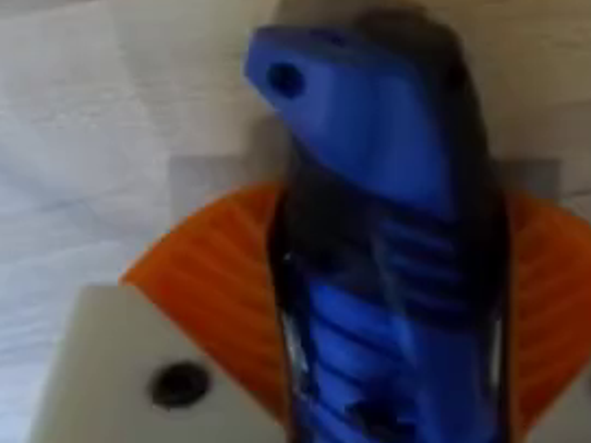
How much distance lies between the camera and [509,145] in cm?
19.2

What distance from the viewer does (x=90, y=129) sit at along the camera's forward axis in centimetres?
19.3

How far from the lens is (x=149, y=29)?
7.11 inches

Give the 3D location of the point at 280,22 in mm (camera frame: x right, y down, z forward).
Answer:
(-3, -44, 178)

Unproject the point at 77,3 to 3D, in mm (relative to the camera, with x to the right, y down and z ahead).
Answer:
(-47, -48, 178)

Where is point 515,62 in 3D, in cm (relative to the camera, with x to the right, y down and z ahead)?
(5.2, -3.7, 18.1)

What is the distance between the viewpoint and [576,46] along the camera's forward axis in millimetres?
179

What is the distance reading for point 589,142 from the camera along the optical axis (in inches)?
7.57

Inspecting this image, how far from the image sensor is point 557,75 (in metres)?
0.18

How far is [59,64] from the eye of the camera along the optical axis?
0.18 meters

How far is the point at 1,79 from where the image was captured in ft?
0.61

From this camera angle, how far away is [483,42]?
0.18 m

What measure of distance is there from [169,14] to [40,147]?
0.05 meters
